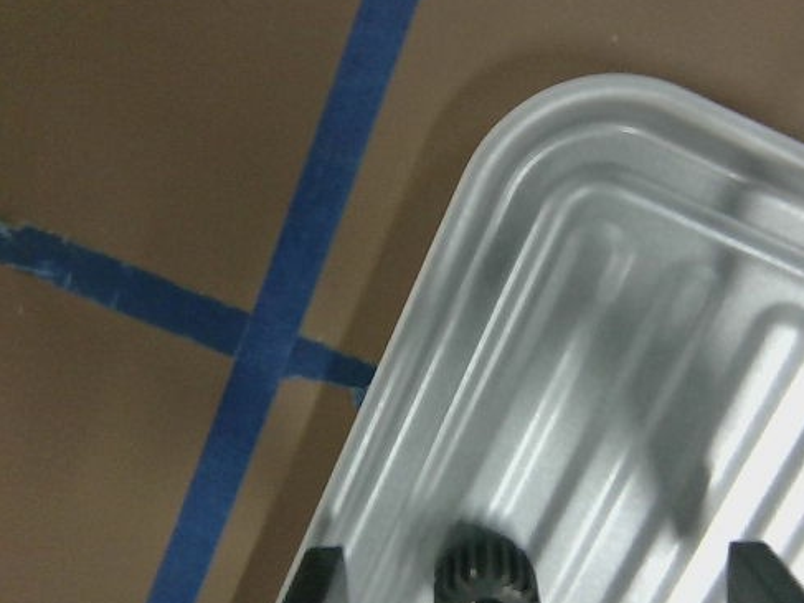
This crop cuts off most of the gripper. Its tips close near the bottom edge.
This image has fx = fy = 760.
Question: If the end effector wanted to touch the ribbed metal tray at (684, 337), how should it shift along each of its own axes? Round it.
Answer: 0.03 m right, 0.05 m up and 0.01 m back

